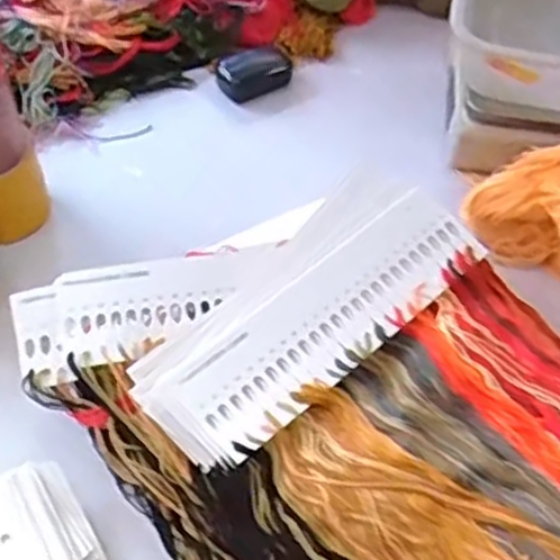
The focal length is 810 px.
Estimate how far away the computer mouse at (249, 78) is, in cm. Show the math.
Edge pixels: (218, 86), (290, 59)
Actual size: about 8.1 cm
Apparent size = sqrt((290 - 218)^2 + (86 - 59)^2) = 77 px
Depth = focal length * actual size / apparent size = 810 * 8.1 / 77 = 85.2 cm
